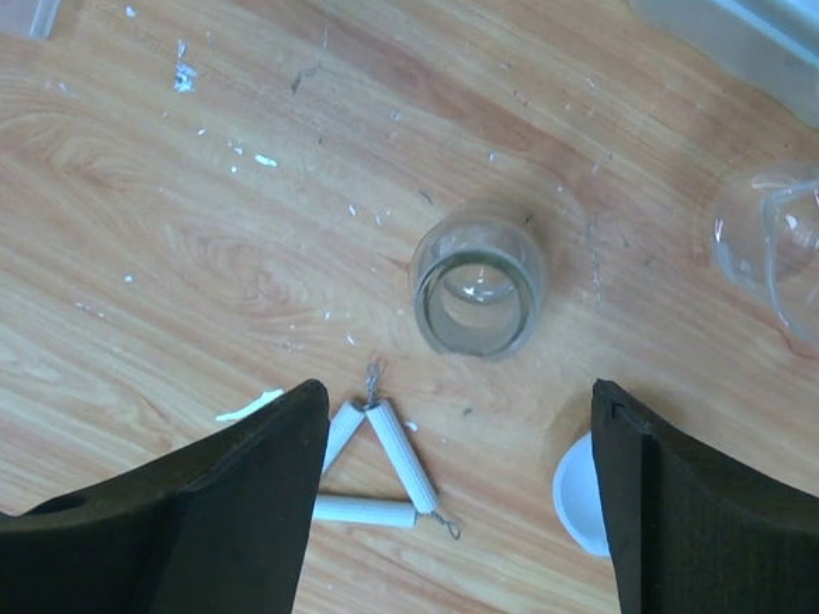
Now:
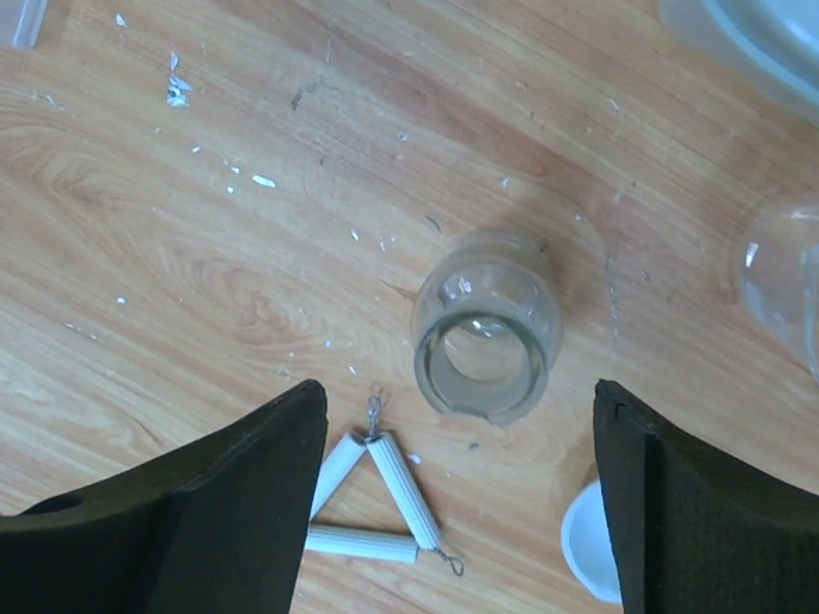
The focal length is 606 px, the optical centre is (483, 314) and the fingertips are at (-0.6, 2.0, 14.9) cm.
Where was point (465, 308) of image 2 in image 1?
[462, 251]
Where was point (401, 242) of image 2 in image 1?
[395, 215]
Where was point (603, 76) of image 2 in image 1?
[579, 57]
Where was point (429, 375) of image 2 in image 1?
[427, 316]
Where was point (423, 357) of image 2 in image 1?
[422, 299]
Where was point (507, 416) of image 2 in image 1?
[500, 355]
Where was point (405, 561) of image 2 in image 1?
[404, 527]
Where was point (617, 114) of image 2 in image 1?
[593, 91]
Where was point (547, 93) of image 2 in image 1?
[528, 73]
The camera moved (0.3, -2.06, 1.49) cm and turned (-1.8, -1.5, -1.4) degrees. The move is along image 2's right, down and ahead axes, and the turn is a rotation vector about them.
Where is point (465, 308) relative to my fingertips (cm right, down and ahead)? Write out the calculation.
In image 1: (462, 251)
Lens distortion: small
Without the rotation = (462, 251) rotated by (1.8, 1.5, 1.4) degrees = (480, 231)
Shift in y = 231 - 308 = -77 px
Pixels from centre = 231 - 314 = -83 px
Depth = (focal length * move down - pixels from centre * move ahead) / shift = (606 * (-2.06) - (-83) * 1.49) / (-77) = (-1248.36 - (-123.67)) / (-77) = -1124.69 / (-77) = 14.6 cm
Right of the camera = (x - centre x) * depth / focal length = (465 - 483) * 14.6 / 606 = -0.4 cm
Down from the camera = (y - centre y) * depth / focal length = (308 - 314) * 14.6 / 606 = -0.1 cm
Offset = (right, down, depth) - fingertips = (-0.4, -0.1, 14.6) - (-0.6, 2.0, 14.9) = (0.2, -2.1, -0.3) cm
If I closed now, would that point be between the fingertips? maybe
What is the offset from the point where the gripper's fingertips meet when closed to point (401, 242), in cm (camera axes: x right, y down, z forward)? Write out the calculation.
In image 1: (395, 215)
Lens distortion: small
Without the rotation = (395, 215) rotated by (1.8, 1.5, 1.4) degrees = (413, 194)
Shift in y = 194 - 242 = -48 px
Pixels from centre = 194 - 314 = -120 px
Depth = (focal length * move down - pixels from centre * move ahead) / shift = (606 * (-2.06) - (-120) * 1.49) / (-48) = (-1248.36 - (-178.8)) / (-48) = -1069.56 / (-48) = 22.3 cm
Right of the camera = (x - centre x) * depth / focal length = (401 - 483) * 22.3 / 606 = -3.0 cm
Down from the camera = (y - centre y) * depth / focal length = (242 - 314) * 22.3 / 606 = -2.6 cm
Offset = (right, down, depth) - fingertips = (-3.0, -2.6, 22.3) - (-0.6, 2.0, 14.9) = (-2.4, -4.6, 7.4) cm
If I closed now, would that point be between the fingertips? no
